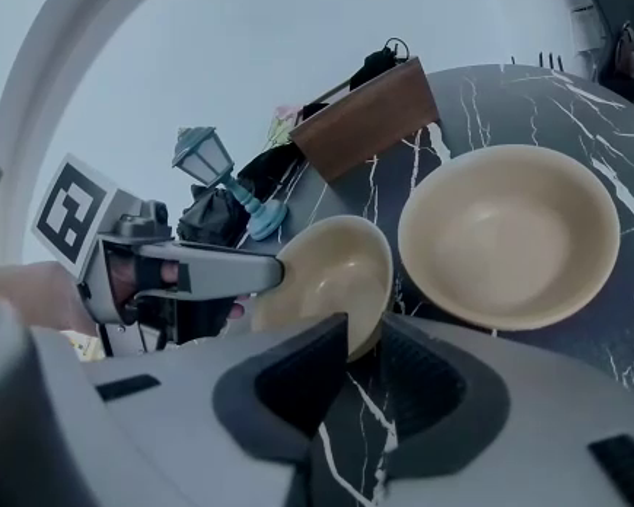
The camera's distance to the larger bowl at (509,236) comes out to 4.4 inches.
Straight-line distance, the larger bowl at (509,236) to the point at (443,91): 13.5 inches.
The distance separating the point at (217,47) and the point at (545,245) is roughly 29.1 inches.
